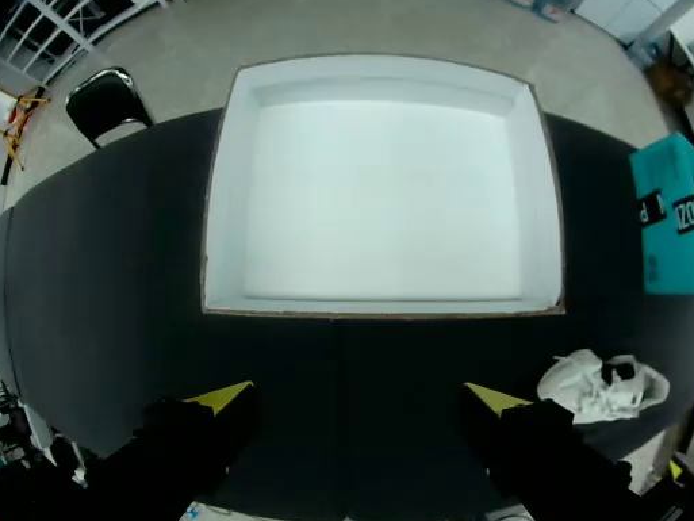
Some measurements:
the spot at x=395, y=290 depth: 343 millimetres.
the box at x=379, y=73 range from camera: 297 millimetres.
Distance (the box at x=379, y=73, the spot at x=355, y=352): 351 millimetres.
